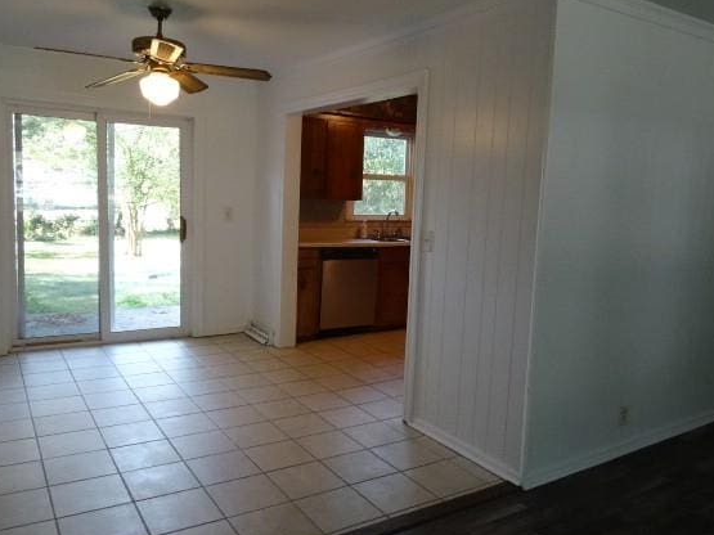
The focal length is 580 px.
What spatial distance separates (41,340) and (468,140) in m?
3.92

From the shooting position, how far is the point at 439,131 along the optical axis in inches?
126

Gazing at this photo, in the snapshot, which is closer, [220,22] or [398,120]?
[220,22]

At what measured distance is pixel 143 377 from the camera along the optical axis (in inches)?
166

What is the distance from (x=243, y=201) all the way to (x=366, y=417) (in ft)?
8.74

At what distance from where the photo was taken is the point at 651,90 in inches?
116

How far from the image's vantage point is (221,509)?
99.4 inches

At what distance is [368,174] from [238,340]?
2.24 meters

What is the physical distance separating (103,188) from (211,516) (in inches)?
130

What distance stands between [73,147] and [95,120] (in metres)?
0.28

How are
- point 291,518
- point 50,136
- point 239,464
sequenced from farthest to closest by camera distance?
point 50,136
point 239,464
point 291,518

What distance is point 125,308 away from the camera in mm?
5162

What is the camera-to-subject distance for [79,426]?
3333 millimetres

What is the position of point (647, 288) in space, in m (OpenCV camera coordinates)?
(1.58, 0.12, 3.15)

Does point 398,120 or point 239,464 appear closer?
point 239,464

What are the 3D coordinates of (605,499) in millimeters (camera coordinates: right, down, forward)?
(1159, 1083, 2708)

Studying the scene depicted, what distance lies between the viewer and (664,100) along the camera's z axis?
9.91 ft

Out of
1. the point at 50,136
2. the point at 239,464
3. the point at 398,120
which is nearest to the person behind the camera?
the point at 239,464

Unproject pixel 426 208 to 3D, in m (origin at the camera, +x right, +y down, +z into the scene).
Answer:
(0.40, -0.33, 3.31)

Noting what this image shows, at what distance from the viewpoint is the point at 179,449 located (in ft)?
10.1

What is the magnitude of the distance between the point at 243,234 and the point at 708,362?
12.7 feet

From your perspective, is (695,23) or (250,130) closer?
(695,23)

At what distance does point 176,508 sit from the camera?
2524 millimetres
